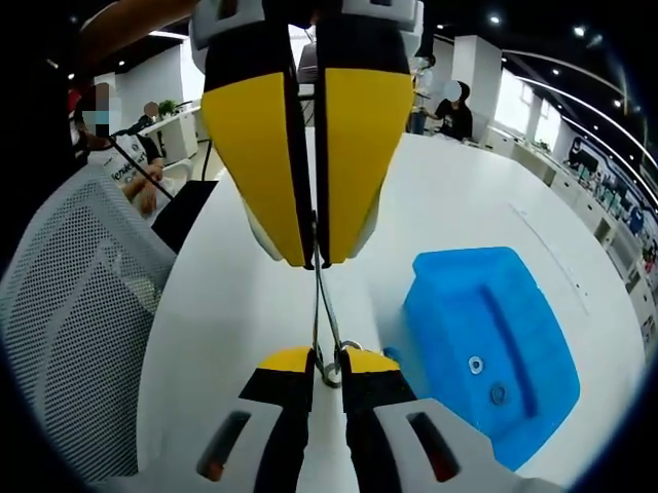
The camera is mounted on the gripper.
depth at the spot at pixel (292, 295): 7.1 in
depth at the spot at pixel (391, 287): 7.5 in
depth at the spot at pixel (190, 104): 116.6 in
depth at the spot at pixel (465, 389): 3.2 in
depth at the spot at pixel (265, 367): 3.1 in
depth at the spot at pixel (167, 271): 7.6 in
